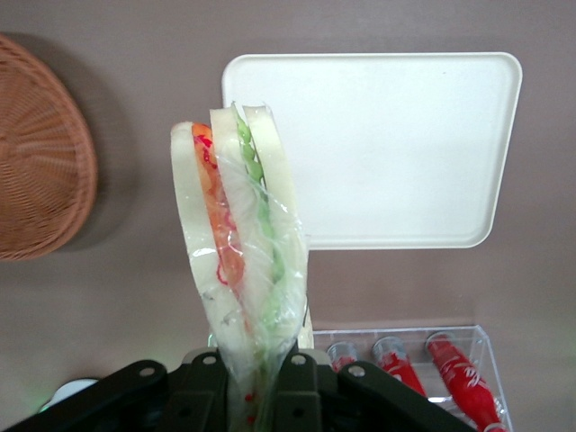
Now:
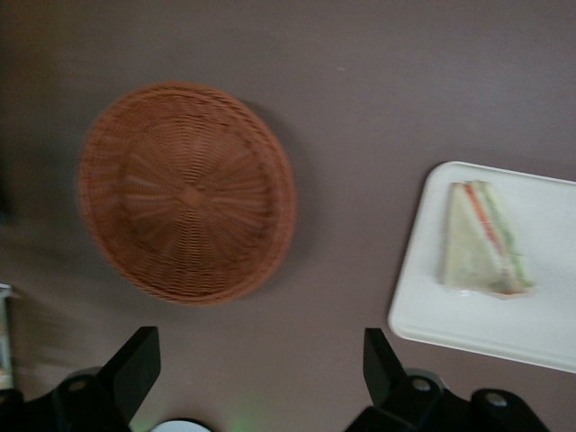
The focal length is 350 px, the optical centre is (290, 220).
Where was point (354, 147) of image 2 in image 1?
[142, 62]
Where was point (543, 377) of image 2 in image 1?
[395, 259]
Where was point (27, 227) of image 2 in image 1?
out of view
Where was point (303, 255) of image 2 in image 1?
[133, 187]
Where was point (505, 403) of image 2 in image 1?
on the gripper
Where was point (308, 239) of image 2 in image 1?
[132, 170]
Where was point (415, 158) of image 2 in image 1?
[206, 62]
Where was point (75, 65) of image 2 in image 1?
out of view
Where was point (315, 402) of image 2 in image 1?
[197, 333]
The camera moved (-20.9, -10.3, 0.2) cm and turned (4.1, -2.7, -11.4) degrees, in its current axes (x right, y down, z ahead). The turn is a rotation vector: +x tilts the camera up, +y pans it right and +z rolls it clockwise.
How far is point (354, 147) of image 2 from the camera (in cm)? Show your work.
Match in image 1: (142, 62)
Lens distortion: small
With the camera's turn undone = (142, 62) rotated by (-4.1, 2.7, 11.4) degrees = (195, 70)
Shift in x = 195 - 354 = -159 px
Pixels from centre = 195 - 290 = -95 px
Depth = (focal length * move right - pixels from centre * move ahead) / shift = (350 * (-20.9) - (-95) * 0.2) / (-159) = (-7315 - (-19)) / (-159) = -7296 / (-159) = 45.9 cm
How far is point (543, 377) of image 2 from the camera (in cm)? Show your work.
Match in image 1: (395, 259)
Lens distortion: small
With the camera's turn undone = (395, 259) rotated by (-4.1, 2.7, 11.4) degrees = (402, 308)
Shift in x = 402 - 543 = -141 px
Pixels from centre = 402 - 290 = 112 px
Depth = (focal length * move right - pixels from centre * move ahead) / shift = (350 * (-20.9) - 112 * 0.2) / (-141) = (-7315 - 22.4) / (-141) = -7337.4 / (-141) = 52.0 cm
